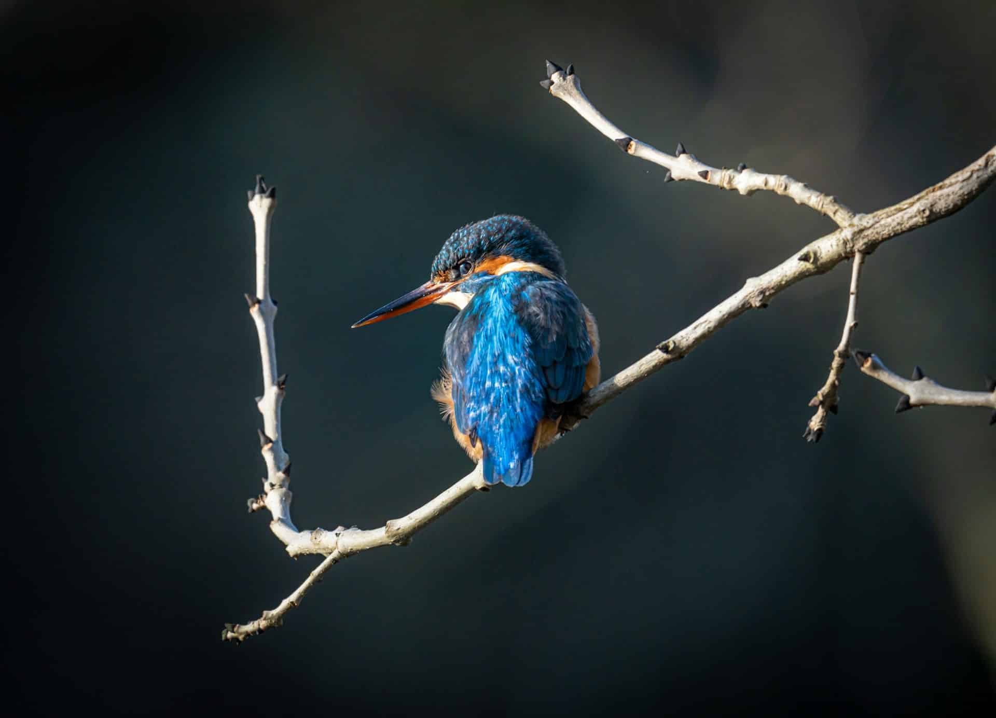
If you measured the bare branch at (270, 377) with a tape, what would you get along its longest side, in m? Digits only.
0.137
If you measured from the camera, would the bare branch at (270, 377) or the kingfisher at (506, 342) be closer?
bare branch
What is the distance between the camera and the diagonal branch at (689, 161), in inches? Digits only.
17.9
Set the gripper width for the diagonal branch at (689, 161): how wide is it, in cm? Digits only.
0.9
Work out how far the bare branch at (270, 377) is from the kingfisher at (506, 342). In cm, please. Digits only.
12.0
